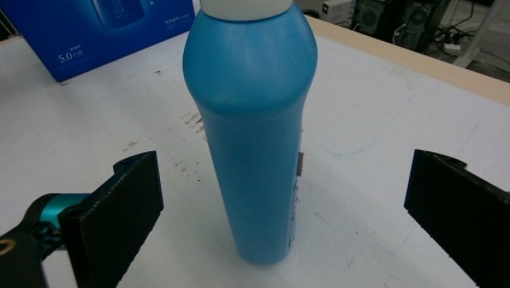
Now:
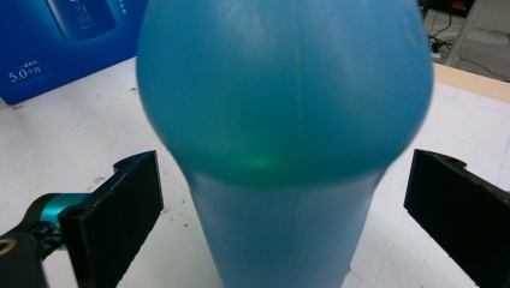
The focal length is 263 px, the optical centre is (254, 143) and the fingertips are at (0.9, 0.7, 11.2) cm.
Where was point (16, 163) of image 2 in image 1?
[67, 129]
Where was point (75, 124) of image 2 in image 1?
[111, 99]
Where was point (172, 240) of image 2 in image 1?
[188, 191]
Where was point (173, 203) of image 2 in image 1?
[190, 164]
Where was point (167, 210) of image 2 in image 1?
[184, 169]
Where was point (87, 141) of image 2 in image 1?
[121, 113]
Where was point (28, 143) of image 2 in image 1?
[75, 113]
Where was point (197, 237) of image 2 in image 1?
[208, 189]
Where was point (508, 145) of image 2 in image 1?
[472, 132]
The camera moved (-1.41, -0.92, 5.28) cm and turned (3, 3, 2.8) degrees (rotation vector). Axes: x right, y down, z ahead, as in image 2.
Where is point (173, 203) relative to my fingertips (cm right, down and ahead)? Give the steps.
In image 1: (190, 164)
Lens distortion: small
Corrected for the turn = (190, 164) rotated by (-3, -3, -2.8) degrees = (176, 182)
Disparity in y = 182 − 203 = -21 px
Pixels from centre = 182 − 143 = 39 px
Depth = (focal length × move down − pixels from centre × move ahead) / disparity = (263 × (-0.92) − 39 × 5.28) / (-21) = (-241.96 − 205.92) / (-21) = -447.88 / (-21) = 21.3 cm
Right of the camera = (x − centre x) × depth / focal length = (173 − 254) × 21.3 / 263 = -6.6 cm
Down from the camera = (y − centre y) × depth / focal length = (203 − 143) × 21.3 / 263 = 4.9 cm
From the fingertips = (right, down, depth) − fingertips = (-6.6, 4.9, 21.3) − (0.9, 0.7, 11.2) = (-7.5, 4.2, 10.1) cm
Between the fingers? no
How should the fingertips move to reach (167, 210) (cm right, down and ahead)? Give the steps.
In image 1: (184, 169)
Lens distortion: small
Corrected for the turn = (184, 169) rotated by (-3, -3, -2.8) degrees = (170, 187)
Disparity in y = 187 − 210 = -23 px
Pixels from centre = 187 − 143 = 44 px
Depth = (focal length × move down − pixels from centre × move ahead) / disparity = (263 × (-0.92) − 44 × 5.28) / (-23) = (-241.96 − 232.32) / (-23) = -474.28 / (-23) = 20.6 cm
Right of the camera = (x − centre x) × depth / focal length = (167 − 254) × 20.6 / 263 = -6.8 cm
Down from the camera = (y − centre y) × depth / focal length = (210 − 143) × 20.6 / 263 = 5.2 cm
From the fingertips = (right, down, depth) − fingertips = (-6.8, 5.2, 20.6) − (0.9, 0.7, 11.2) = (-7.7, 4.5, 9.4) cm
Between the fingers? no
